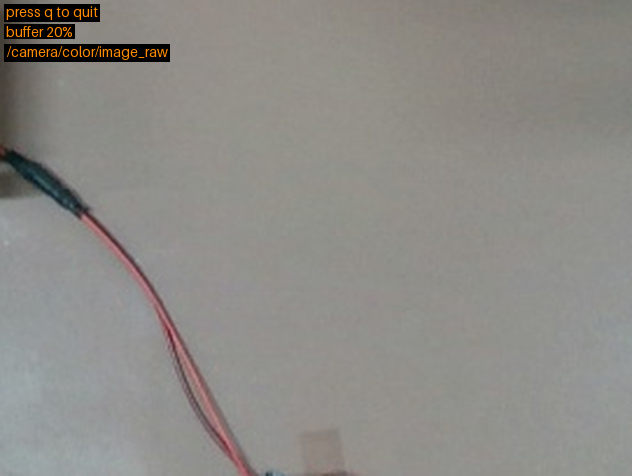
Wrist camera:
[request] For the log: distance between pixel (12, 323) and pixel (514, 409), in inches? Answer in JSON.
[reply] {"answer_in": 11.9}
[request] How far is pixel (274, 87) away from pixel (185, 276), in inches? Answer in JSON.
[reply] {"answer_in": 5.0}
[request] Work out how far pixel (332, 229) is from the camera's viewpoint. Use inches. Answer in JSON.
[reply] {"answer_in": 21.6}
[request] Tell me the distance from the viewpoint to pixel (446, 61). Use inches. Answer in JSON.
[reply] {"answer_in": 21.9}
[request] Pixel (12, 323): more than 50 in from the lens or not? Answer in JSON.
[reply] {"answer": false}
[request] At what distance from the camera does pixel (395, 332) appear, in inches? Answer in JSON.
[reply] {"answer_in": 21.5}
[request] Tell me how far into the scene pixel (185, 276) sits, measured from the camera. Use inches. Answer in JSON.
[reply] {"answer_in": 21.5}
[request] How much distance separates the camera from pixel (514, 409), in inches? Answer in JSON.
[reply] {"answer_in": 21.4}
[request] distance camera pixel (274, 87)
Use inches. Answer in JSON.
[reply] {"answer_in": 21.8}
